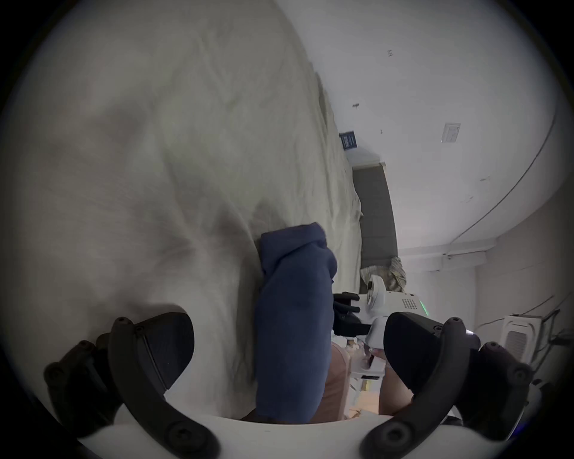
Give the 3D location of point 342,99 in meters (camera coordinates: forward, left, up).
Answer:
(0.825, -0.347, 0.818)

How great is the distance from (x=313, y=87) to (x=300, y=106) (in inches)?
11.99

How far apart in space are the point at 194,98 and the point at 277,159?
0.112 m

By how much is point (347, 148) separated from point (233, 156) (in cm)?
138.5

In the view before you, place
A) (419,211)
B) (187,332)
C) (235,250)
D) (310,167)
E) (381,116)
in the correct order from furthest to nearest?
(419,211), (381,116), (310,167), (235,250), (187,332)

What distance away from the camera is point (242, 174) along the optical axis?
4.98 inches

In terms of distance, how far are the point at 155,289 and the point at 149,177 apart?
55 mm

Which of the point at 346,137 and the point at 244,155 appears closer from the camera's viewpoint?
the point at 244,155

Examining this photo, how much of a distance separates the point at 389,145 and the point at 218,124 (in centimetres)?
149.0

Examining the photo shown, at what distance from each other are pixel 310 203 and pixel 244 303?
194 mm

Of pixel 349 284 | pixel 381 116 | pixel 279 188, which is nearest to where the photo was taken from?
pixel 279 188

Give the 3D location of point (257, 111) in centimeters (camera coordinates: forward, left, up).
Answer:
(14.4, 3.0, 12.0)

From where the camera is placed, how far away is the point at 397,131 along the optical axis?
0.967 meters

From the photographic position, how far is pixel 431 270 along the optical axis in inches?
157.63

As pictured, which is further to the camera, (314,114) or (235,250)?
(314,114)

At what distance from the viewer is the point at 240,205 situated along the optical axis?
0.124 meters

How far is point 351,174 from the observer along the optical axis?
1212 mm

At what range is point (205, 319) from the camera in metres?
0.091

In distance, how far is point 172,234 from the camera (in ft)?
0.248

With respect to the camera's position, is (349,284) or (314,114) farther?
(349,284)

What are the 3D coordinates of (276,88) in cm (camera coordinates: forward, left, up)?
(18.3, 1.6, 19.8)

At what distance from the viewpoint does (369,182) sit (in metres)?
1.247

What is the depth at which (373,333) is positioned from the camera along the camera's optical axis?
0.649ft
